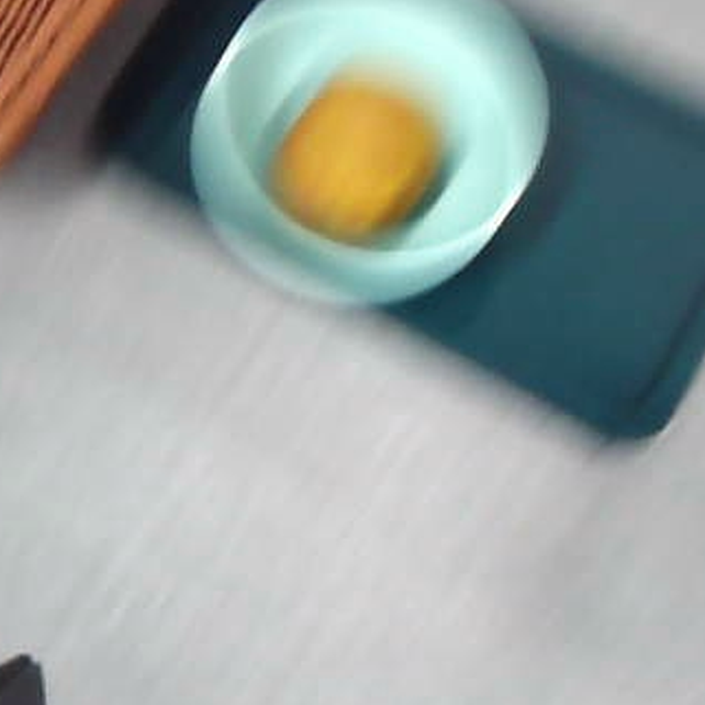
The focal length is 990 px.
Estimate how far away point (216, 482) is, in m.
0.396
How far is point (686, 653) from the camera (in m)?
0.391
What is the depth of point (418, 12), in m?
0.381
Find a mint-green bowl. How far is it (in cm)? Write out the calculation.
Location: (405, 20)
Endpoints: (232, 38), (503, 219)
Size in pixels = √((503 − 232)² + (219 − 38)²) = 326 px
True size ≈ 12.0 cm
Distance = focal length × true size ÷ size in pixels = 990 × 12.0 ÷ 326 = 36.4 cm
